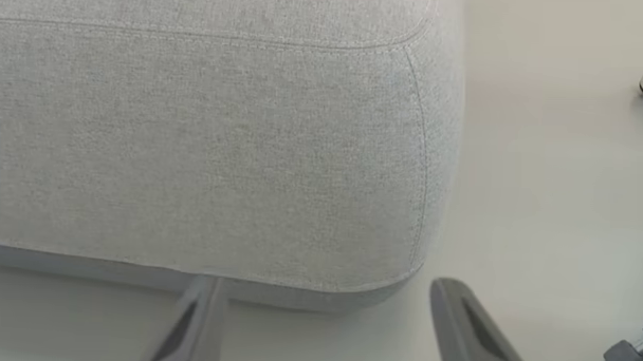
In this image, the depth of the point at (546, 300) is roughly 57.2 cm.
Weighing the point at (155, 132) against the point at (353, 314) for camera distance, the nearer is the point at (155, 132).
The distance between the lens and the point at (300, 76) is 35.3 cm.
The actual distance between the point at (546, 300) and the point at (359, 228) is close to 29.9 cm.
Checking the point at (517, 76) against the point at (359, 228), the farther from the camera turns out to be the point at (517, 76).
